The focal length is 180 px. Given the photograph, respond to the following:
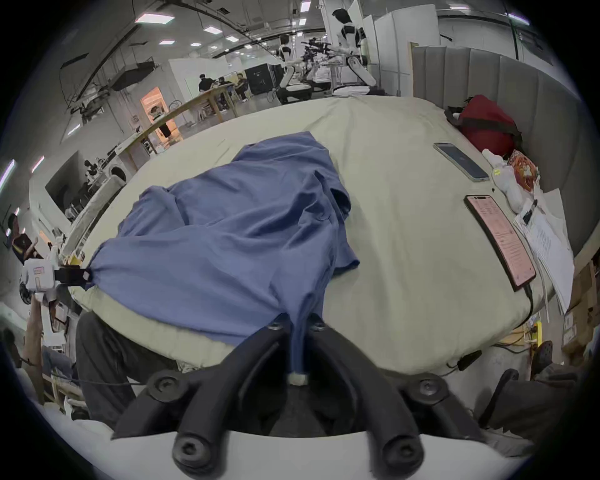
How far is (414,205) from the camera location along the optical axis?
8.39 inches

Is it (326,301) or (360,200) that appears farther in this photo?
(360,200)

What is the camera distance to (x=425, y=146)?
30.3 cm

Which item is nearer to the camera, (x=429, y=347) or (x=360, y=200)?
(x=429, y=347)

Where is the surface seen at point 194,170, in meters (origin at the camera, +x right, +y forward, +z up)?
(-0.317, 0.444, 0.207)

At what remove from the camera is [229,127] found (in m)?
0.733

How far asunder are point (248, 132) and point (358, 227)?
1.895ft

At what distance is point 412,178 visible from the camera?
246 mm

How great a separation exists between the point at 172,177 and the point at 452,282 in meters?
0.737

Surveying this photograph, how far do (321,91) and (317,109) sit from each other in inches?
165.29

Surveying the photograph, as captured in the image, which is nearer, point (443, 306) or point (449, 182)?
point (443, 306)

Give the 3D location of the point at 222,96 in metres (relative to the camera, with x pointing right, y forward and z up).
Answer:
(-2.639, 4.308, 4.855)

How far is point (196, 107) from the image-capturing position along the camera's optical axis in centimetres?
458.7

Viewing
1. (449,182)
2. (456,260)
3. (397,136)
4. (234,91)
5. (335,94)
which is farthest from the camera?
(234,91)

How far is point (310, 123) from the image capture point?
478mm

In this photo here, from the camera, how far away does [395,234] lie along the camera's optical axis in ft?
0.633

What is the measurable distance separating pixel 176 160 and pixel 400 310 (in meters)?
0.934

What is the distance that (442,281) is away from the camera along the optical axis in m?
0.147

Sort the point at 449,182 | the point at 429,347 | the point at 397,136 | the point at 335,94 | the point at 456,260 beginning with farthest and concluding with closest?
the point at 335,94 > the point at 397,136 > the point at 449,182 > the point at 456,260 > the point at 429,347

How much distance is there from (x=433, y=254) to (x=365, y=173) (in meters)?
0.170

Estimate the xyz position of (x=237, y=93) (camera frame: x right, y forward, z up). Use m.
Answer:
(-2.247, 4.654, 5.255)

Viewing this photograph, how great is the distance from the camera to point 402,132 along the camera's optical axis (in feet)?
1.157

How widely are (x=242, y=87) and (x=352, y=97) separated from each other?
6.649m
